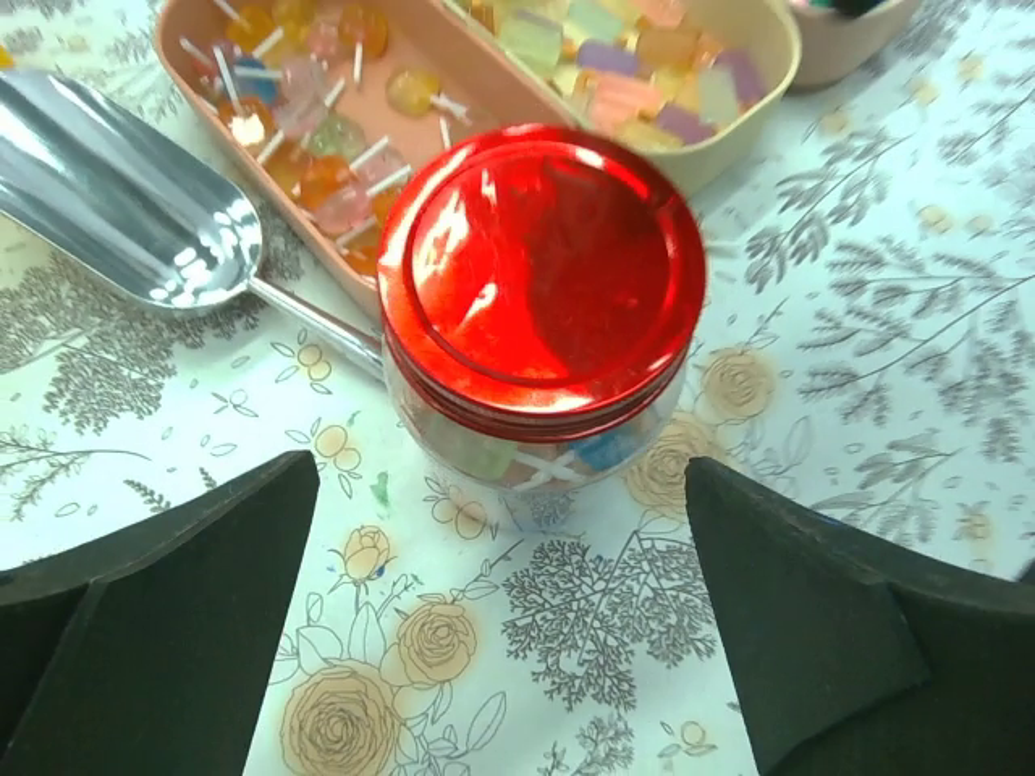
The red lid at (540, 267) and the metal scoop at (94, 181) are 20 centimetres apart.
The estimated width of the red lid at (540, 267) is 6 centimetres.
